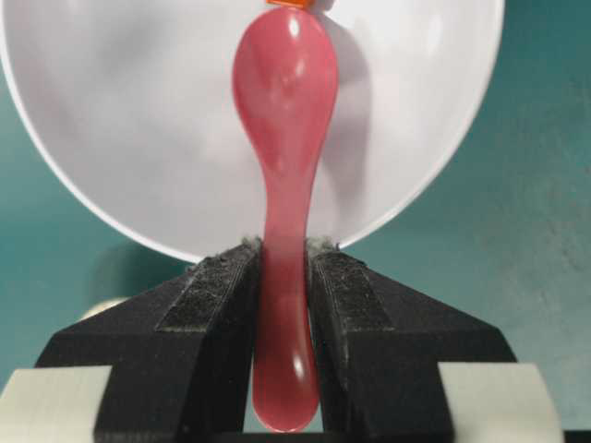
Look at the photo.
Please report the distance between the lens and the bowl at x=121, y=138. Report lengths in m. Reply in plain English.
Answer:
Estimated at 0.217 m.
What depth does the camera see the surface at x=571, y=370 at? Report lengths in m. Reply in plain English.
Answer:
About 0.248 m from the camera.
